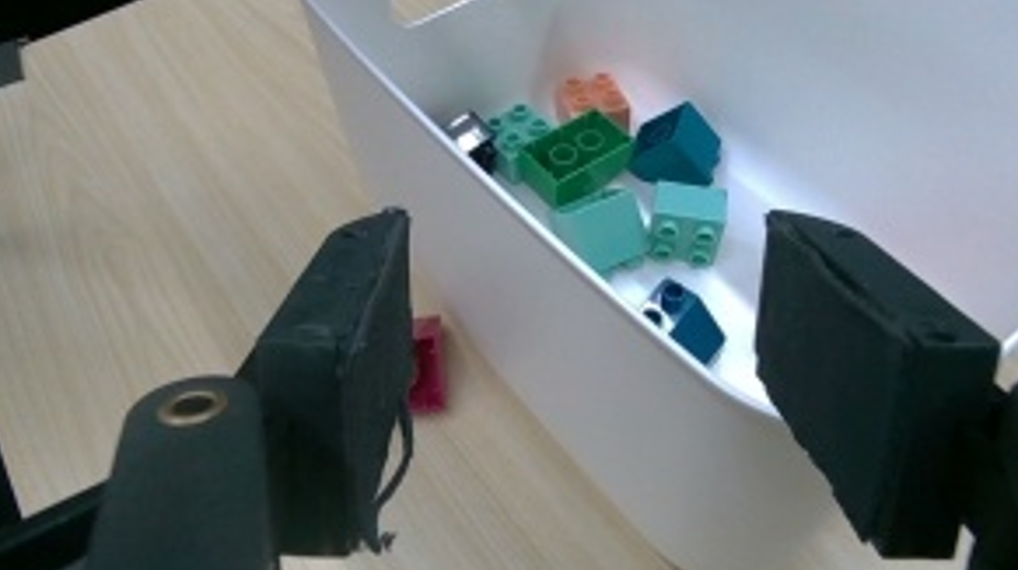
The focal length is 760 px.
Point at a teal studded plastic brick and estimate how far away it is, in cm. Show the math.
Position in the image: (687, 222)
Endpoints: (651, 220), (724, 228)
Span in the image = √((724 - 651)² + (228 - 220)²) = 73 px
Real span ≈ 3.1 cm
Depth = focal length × real span / span in the image = 760 × 3.1 / 73 = 32.3 cm
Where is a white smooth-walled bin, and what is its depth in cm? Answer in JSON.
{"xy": [935, 106], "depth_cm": 28.3}
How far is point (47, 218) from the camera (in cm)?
39.2
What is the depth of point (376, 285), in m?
0.084
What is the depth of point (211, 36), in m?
0.487
